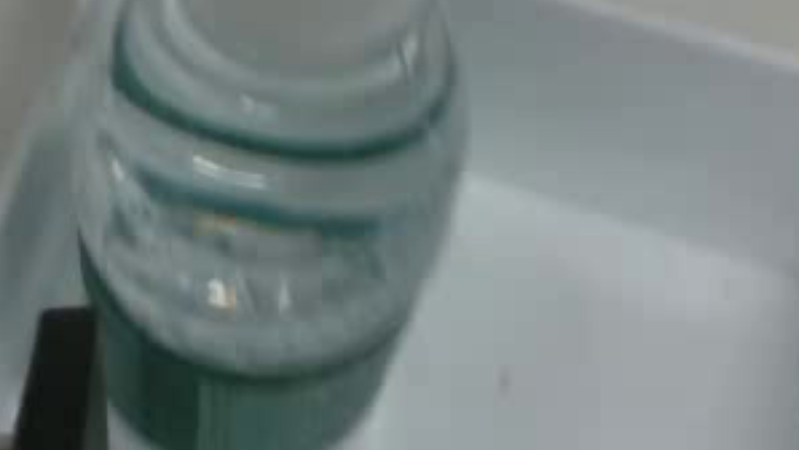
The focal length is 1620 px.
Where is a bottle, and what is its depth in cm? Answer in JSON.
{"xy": [274, 111], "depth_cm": 21.1}
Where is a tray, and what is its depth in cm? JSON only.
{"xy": [666, 183], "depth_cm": 35.4}
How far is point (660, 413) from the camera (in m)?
0.353
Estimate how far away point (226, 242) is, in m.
0.229
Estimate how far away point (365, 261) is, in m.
0.235
